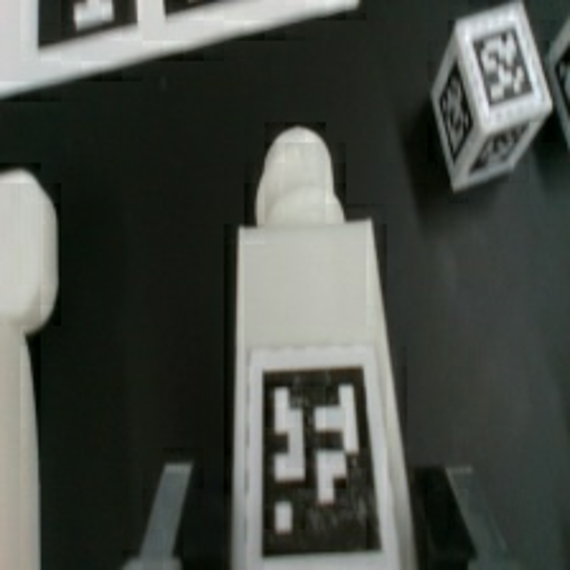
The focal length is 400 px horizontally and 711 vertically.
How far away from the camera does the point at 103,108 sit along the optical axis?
0.191 m

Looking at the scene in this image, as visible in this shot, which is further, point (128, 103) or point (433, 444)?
point (128, 103)

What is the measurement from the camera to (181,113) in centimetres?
19.2

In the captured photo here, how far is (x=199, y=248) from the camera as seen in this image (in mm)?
179

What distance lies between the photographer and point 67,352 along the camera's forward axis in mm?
168

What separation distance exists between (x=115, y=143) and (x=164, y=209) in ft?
0.100

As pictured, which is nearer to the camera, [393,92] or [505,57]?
[505,57]

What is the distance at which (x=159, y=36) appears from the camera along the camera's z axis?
0.655 feet

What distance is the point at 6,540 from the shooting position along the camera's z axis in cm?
13.4

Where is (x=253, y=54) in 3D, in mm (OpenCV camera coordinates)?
(-18, -63, 199)

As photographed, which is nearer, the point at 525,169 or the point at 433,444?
the point at 433,444

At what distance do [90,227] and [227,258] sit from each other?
6.1 centimetres

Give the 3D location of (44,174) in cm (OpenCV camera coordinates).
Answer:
(-11.1, -2.7, 18.3)

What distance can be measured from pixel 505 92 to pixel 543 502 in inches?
3.71

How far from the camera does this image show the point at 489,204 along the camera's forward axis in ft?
0.612

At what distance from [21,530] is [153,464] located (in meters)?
0.046

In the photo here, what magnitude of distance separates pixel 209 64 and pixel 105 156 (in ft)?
0.179

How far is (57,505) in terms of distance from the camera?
0.157 metres

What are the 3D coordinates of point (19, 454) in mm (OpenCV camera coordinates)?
(-99, 36, 147)

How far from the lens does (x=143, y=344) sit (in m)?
0.170

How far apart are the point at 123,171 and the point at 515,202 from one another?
18.1cm
